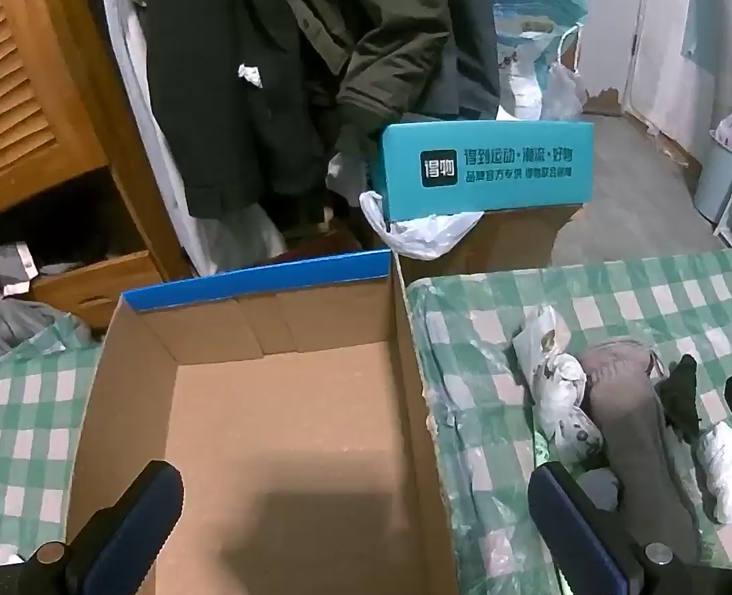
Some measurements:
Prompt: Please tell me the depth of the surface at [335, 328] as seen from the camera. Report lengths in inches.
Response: 14.0

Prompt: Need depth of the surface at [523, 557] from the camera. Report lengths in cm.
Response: 23.8

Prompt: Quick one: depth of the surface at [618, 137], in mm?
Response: 1456

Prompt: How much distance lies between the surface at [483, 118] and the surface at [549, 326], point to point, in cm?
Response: 37.0

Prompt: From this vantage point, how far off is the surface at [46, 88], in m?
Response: 0.451

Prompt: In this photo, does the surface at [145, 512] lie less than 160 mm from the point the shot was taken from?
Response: Yes

